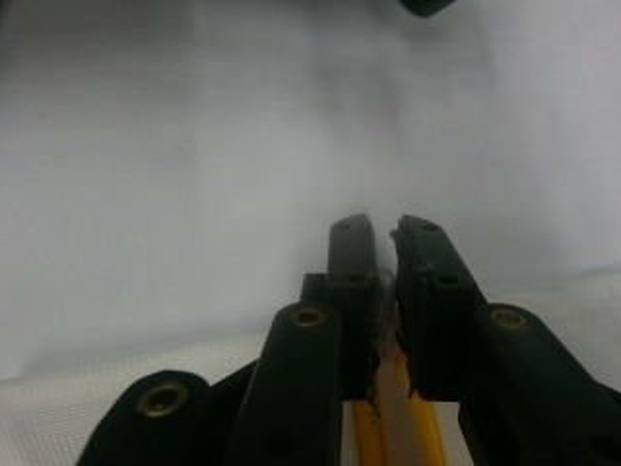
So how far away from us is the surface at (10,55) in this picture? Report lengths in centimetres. The range from the camera to the surface at (10,55) is 14.5 centimetres.
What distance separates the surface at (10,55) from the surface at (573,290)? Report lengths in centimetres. The distance from the surface at (10,55) to the surface at (573,290) is 19.2 centimetres.
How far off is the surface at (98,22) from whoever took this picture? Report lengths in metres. From the lens, the surface at (98,22) is about 0.148 metres away.
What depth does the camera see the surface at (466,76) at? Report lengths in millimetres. Seen from the camera, the surface at (466,76) lies at a depth of 138 millimetres.
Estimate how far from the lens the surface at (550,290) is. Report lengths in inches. The surface at (550,290) is at a depth of 4.6 inches.
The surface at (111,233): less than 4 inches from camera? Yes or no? no
